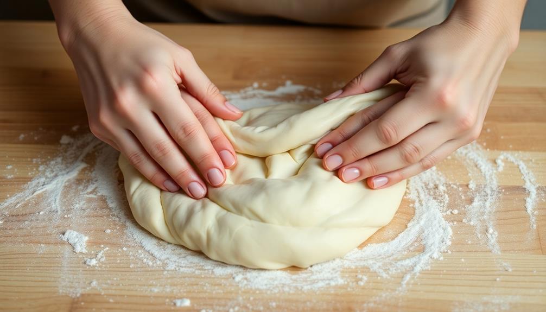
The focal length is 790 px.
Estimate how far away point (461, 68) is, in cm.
60.8
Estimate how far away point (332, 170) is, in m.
0.629
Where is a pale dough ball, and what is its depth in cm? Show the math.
Location: (272, 194)
Opposite edges: (139, 222), (402, 181)
Apparent size = √((402 - 139)² + (222 - 181)²) = 266 px
Actual size ≈ 21.0 cm
Depth = focal length × actual size / apparent size = 790 × 21.0 / 266 = 62.4 cm
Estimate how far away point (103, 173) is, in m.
0.714
